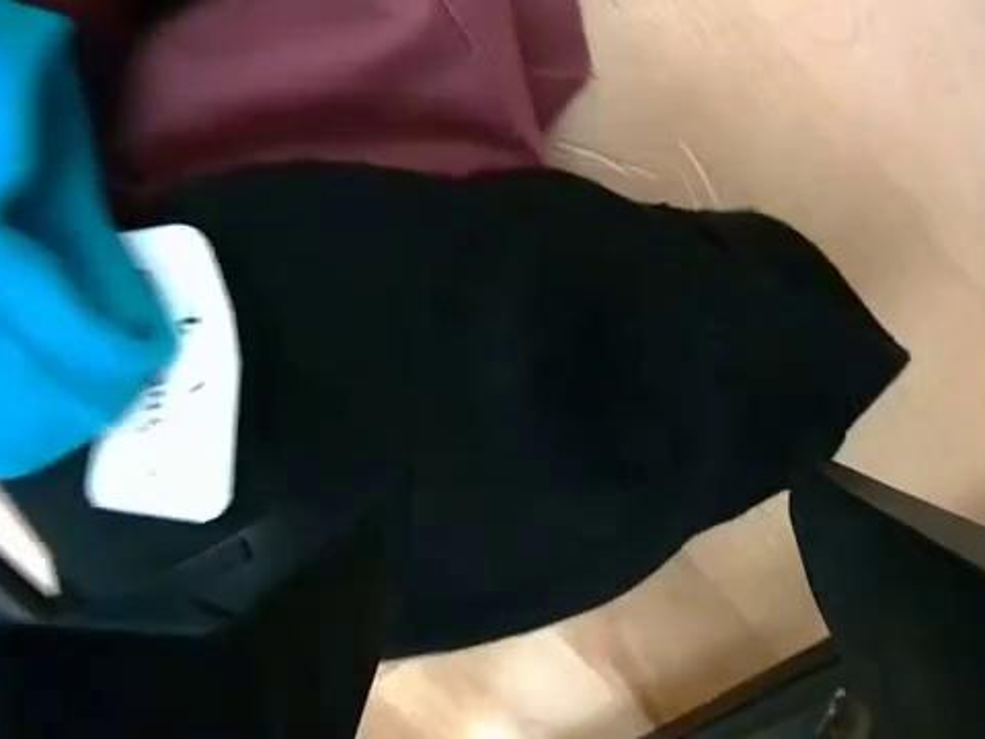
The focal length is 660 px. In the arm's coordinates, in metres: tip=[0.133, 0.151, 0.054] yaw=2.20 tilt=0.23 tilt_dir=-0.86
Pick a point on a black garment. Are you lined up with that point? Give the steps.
Black garment: at (553, 349)
Where the gripper would land: (636, 405)
Offset right in the picture ≈ -0.017 m
Offset up in the picture ≈ 0.012 m
Picture right, in the arm's axes = (cos(yaw), sin(yaw)) = (cos(2.20), sin(2.20)) = (-0.589, 0.808)
Picture up, in the arm's axes = (-sin(yaw), cos(yaw)) = (-0.808, -0.589)
Move = offset right × picture right + offset up × picture up = -0.017 × (-0.589, 0.808) + 0.012 × (-0.808, -0.589) = (0.000, -0.021) m
New position = tip + move = (0.133, 0.151) + (0.000, -0.021) = (0.133, 0.130) m
Length of the move = √(0.000² + (-0.021)²) = 0.021 m
Lined up (within 0.02 m)? 0.021 ≥ 0.02, so no
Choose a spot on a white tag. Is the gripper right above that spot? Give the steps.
White tag: at (183, 454)
Where the gripper would land: (636, 405)
Offset right in the picture ≈ -0.078 m
Offset up in the picture ≈ -0.002 m
Picture right, in the arm's axes = (cos(yaw), sin(yaw)) = (cos(2.20), sin(2.20)) = (-0.589, 0.808)
Picture up, in the arm's axes = (-sin(yaw), cos(yaw)) = (-0.808, -0.589)
Move = offset right × picture right + offset up × picture up = -0.078 × (-0.589, 0.808) + (-0.002) × (-0.808, -0.589) = (0.048, -0.062) m
New position = tip + move = (0.133, 0.151) + (0.048, -0.062) = (0.181, 0.089) m
Length of the move = √(0.048² + (-0.062)²) = 0.078 m
Lined up (within 0.02 m)? 0.078 ≥ 0.02, so no
